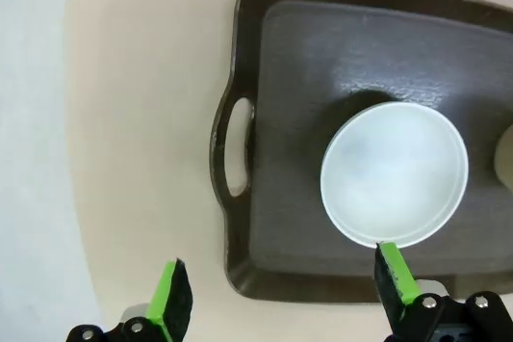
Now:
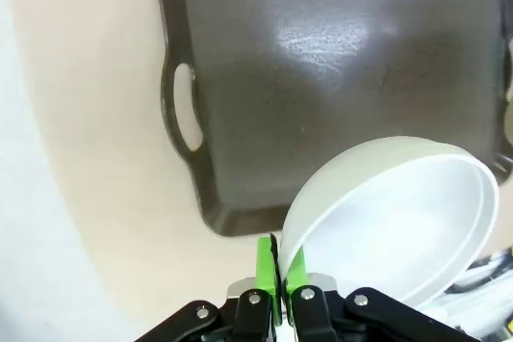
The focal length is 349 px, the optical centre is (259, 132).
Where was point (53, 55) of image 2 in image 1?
[101, 55]
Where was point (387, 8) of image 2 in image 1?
[473, 81]
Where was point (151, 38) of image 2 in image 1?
[215, 62]
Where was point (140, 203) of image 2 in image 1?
[160, 239]
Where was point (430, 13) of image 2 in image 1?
out of view
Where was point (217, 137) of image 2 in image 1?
[263, 188]
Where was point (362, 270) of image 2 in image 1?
out of view
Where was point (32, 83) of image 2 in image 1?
[71, 79]
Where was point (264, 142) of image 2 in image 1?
[314, 204]
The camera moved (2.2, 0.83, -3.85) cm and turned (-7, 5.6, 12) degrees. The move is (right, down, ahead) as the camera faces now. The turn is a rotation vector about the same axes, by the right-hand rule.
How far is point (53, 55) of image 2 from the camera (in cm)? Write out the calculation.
In image 1: (101, 55)
Lens distortion: too large to triangulate
Estimated depth ~ 28.5 cm
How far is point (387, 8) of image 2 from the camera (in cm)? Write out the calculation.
In image 1: (473, 81)
Lens distortion: too large to triangulate
Estimated depth ~ 32.4 cm
